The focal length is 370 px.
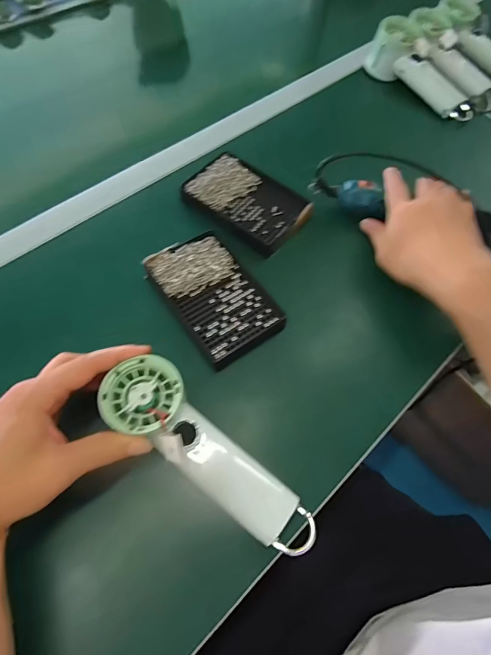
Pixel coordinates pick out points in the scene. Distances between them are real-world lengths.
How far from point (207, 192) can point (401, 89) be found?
1.330 ft

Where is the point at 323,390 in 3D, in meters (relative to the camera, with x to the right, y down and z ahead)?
(0.120, 0.097, 0.574)

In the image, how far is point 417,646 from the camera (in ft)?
0.949

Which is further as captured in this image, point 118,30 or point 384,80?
point 118,30

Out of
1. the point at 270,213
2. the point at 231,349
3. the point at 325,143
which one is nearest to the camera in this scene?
the point at 231,349

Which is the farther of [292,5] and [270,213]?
[292,5]

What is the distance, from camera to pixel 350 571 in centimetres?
49.7

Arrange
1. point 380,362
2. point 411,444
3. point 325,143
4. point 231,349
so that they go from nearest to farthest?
point 231,349 < point 380,362 < point 325,143 < point 411,444

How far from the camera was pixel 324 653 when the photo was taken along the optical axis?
1.499ft

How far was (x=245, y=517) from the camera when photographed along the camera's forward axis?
0.275 m

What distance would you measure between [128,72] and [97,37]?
0.131 metres

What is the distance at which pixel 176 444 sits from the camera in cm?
27.5

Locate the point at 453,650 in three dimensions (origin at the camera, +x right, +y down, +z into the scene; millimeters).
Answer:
(149, 232, 268)

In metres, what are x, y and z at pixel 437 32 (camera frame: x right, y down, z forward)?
(0.303, -0.465, 0.588)

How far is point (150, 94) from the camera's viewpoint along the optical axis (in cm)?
128.8

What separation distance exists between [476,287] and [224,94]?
1338 mm

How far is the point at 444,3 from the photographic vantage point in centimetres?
62.6

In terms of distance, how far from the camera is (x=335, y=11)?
1105mm

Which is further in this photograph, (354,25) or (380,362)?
(354,25)

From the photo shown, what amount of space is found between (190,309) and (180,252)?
0.220ft

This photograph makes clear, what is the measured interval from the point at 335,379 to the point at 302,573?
10.50 inches

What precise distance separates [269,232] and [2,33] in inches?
25.44

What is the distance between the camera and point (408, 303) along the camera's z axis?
477 mm
